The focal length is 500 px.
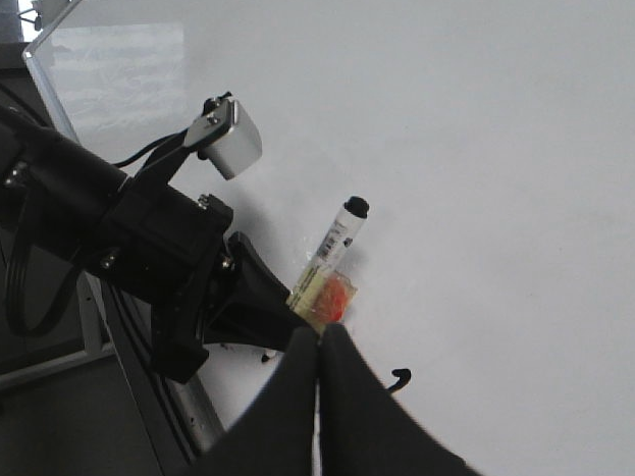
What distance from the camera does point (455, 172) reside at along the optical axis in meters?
0.32

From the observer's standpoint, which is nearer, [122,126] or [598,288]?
[598,288]

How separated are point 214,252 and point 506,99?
0.21m

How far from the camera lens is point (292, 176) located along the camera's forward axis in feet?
1.27

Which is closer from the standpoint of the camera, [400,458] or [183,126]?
[400,458]

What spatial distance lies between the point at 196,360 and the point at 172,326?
2.1cm

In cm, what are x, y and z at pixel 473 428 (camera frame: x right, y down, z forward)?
(8.0, 9.8, 26.0)

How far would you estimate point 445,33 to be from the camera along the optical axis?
0.37m

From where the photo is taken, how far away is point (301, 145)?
39.6 centimetres

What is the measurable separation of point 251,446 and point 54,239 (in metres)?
0.23

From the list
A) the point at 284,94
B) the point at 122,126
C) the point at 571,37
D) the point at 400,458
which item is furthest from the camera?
the point at 122,126

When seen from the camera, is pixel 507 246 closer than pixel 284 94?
Yes

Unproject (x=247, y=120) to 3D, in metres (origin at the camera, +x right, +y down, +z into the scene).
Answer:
(-0.037, -0.061, 0.261)

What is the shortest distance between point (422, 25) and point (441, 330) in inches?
9.24

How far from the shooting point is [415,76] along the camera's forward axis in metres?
0.36

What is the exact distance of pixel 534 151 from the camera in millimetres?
298

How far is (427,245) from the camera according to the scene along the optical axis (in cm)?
31.1

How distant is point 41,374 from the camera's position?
129.8 centimetres

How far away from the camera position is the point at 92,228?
0.841 feet

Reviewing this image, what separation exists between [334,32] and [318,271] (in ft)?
0.75

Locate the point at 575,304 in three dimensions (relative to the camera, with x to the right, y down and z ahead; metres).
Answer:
(0.132, 0.034, 0.257)

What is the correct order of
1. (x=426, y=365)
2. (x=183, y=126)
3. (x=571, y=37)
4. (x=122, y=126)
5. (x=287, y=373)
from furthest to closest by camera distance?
(x=122, y=126), (x=183, y=126), (x=571, y=37), (x=426, y=365), (x=287, y=373)

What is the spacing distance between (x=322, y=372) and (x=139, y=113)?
49.9 cm
